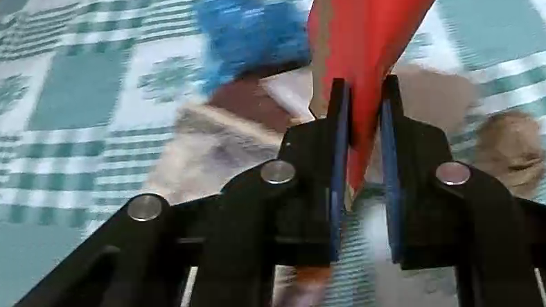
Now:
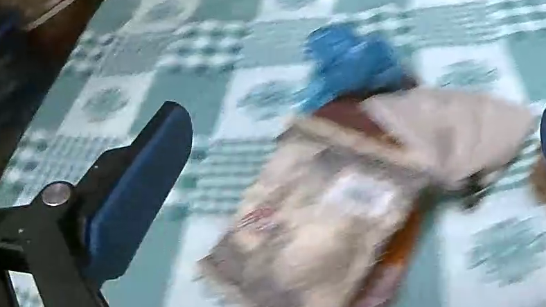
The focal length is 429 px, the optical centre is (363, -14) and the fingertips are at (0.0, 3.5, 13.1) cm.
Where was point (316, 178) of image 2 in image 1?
[212, 178]
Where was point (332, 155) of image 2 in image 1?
[230, 149]
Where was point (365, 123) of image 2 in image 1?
[267, 108]
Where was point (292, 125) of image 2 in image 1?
[184, 111]
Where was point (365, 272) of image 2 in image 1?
[282, 289]
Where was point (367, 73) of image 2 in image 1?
[267, 44]
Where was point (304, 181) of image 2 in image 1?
[199, 182]
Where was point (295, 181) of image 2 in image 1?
[188, 181]
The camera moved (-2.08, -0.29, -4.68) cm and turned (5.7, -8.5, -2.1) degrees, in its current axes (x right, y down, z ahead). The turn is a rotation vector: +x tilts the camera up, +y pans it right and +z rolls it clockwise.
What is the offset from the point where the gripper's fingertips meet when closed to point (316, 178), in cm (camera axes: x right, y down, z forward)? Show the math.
Same point in image 1: (212, 178)
Lens distortion: too large to triangulate
Estimated depth ≈ 21.7 cm
Right of the camera ≈ -2.6 cm
Down from the camera ≈ 10.5 cm
From the fingertips = (right, down, depth) − fingertips = (-2.6, 10.5, 21.7) − (0.0, 3.5, 13.1) = (-2.6, 7.0, 8.6) cm
Between the fingers? no
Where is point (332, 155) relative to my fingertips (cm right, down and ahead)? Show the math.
Same point in image 1: (230, 149)
Lens distortion: too large to triangulate
Estimated depth ≈ 22.6 cm
Right of the camera ≈ -1.8 cm
Down from the camera ≈ 9.5 cm
From the fingertips = (right, down, depth) − fingertips = (-1.8, 9.5, 22.6) − (0.0, 3.5, 13.1) = (-1.8, 6.0, 9.5) cm
Between the fingers? no
